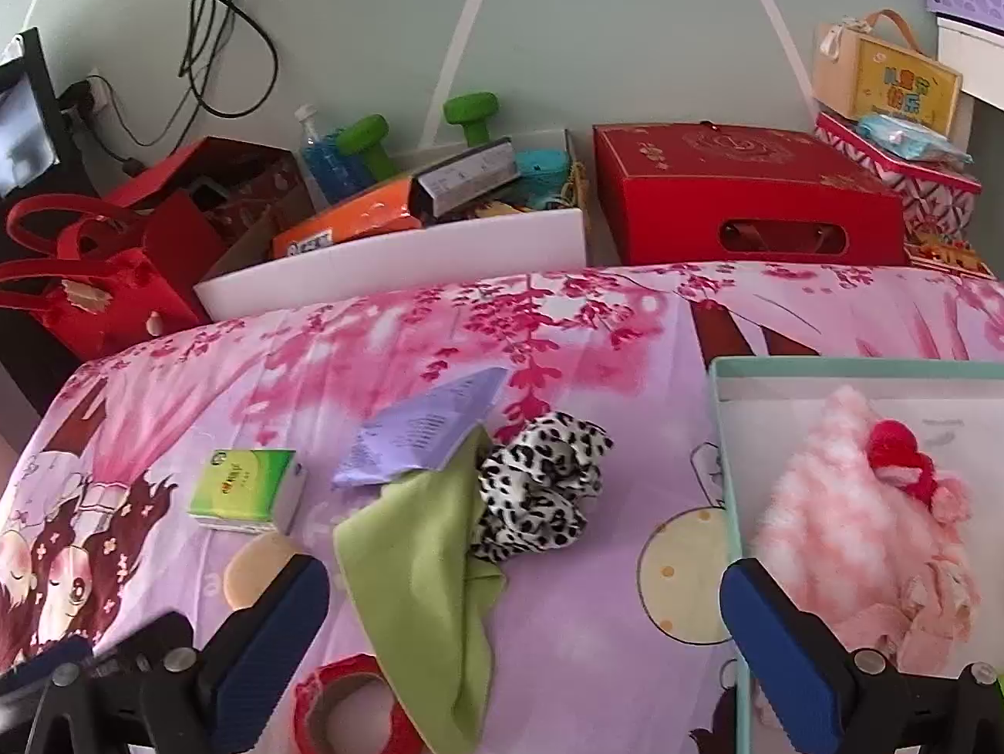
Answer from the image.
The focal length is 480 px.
If the red felt handbag gets picked up only if it is not closer to the camera than the purple packet at 416,434, does the red felt handbag get picked up? -> yes
Which would a tape measure from the camera show a bigger reading for, the red felt handbag or the purple packet at 416,434? -> the red felt handbag
Sweeping a ruler's edge top-to-bottom across the picture, which object does it meet first, the leopard-print plush or the red felt handbag? -> the red felt handbag
If the box drawn around the leopard-print plush is expanded until it covers the red felt handbag too, which vertical edge of the box stays where it was, the right or left one? -> right
If a cursor moved straight across the picture from right to left, would it pass the red felt handbag before the purple packet at 416,434? -> no
